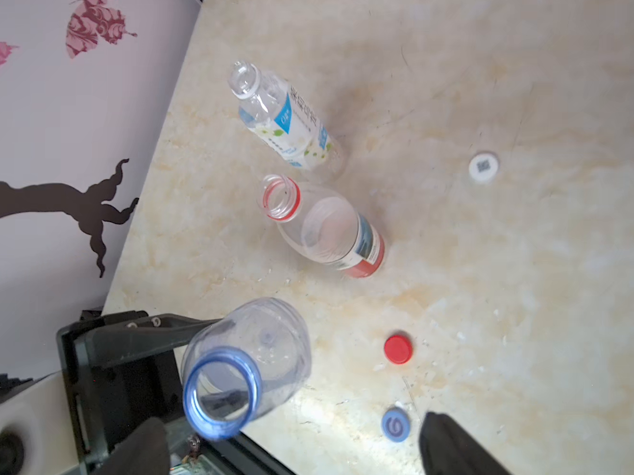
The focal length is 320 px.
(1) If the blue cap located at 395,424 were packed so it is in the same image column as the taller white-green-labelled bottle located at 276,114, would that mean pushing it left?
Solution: yes
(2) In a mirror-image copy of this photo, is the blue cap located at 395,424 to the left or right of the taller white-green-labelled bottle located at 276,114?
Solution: left
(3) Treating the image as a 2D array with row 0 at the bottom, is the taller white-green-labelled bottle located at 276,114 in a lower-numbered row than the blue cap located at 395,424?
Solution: no
